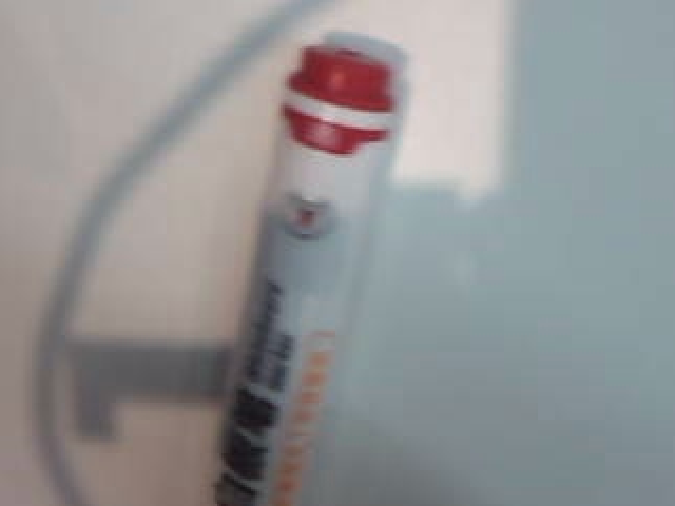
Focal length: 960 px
measured depth of the point at 344,327: 153 mm
the point at 507,197 distance to camera: 141 mm
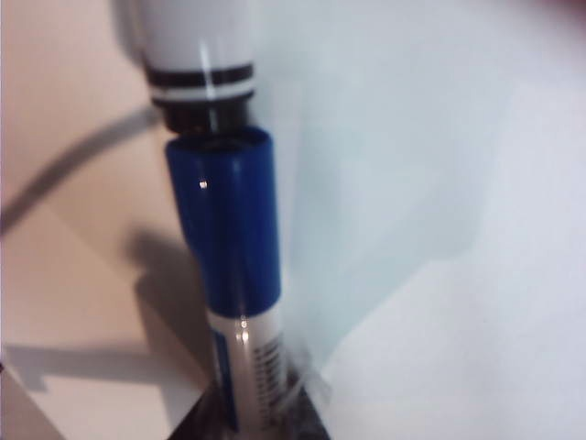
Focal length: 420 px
measured depth of the point at 323,255: 88 mm
the point at 533,138 distance to camera: 71 mm
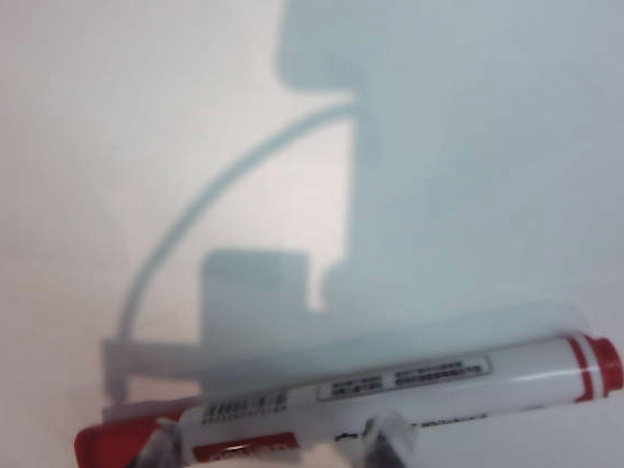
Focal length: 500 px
measured depth of the point at 513,236: 127 mm
the point at 560,331 distance to camera: 130 mm
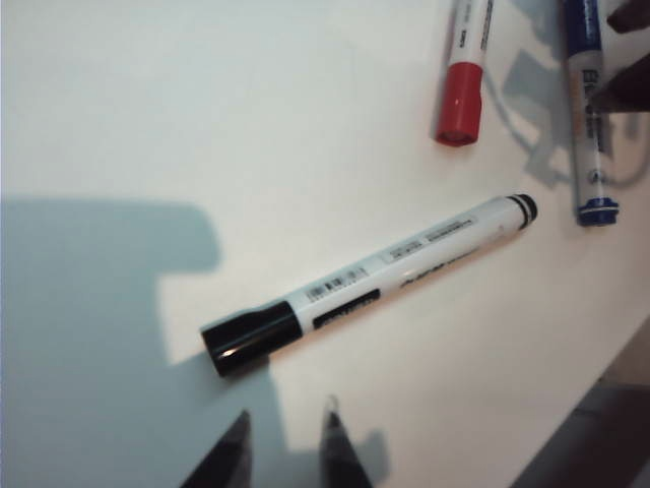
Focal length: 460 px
measured depth of the point at 241,50: 176 mm
the point at 114,118 distance to camera: 161 mm
